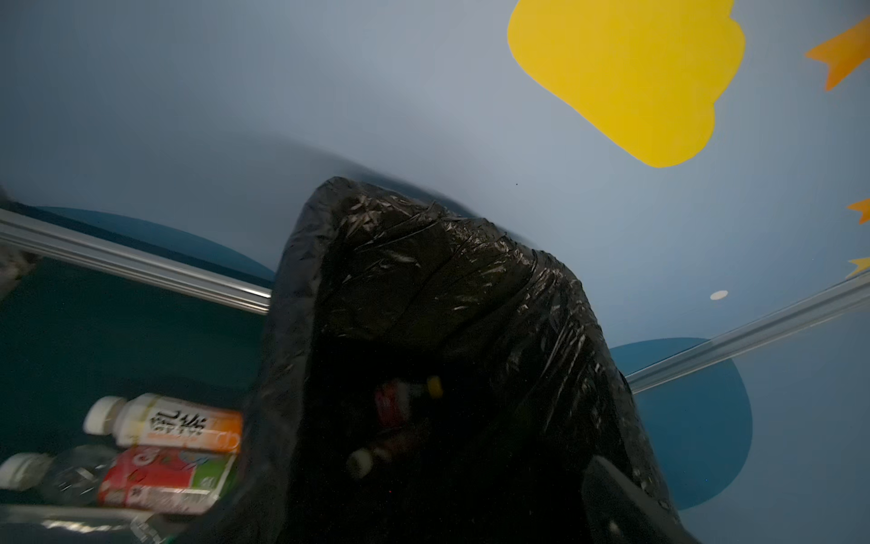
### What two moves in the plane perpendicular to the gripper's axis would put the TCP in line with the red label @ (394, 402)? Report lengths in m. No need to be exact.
Left 0.05 metres, then down 0.25 metres

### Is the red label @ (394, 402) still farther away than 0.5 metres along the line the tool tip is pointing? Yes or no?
No

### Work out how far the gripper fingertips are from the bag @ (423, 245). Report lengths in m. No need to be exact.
0.21 metres

